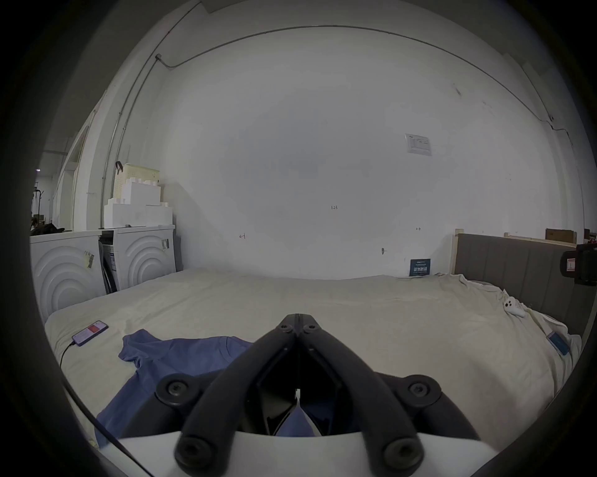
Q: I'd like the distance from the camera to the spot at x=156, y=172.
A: 113.4 centimetres
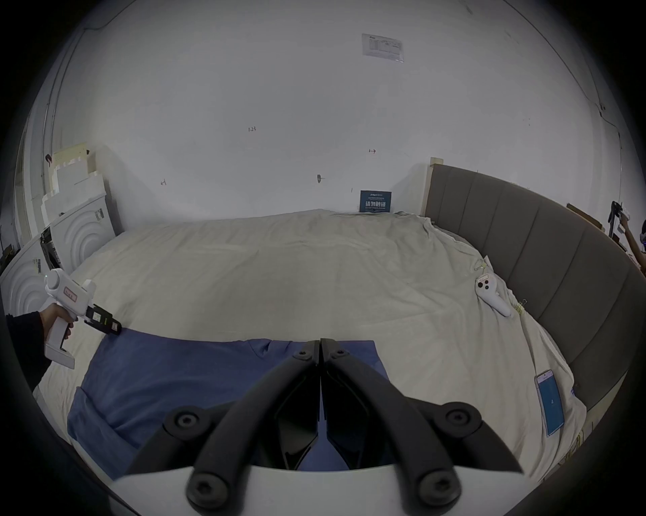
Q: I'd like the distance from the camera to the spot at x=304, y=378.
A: 7.3 centimetres
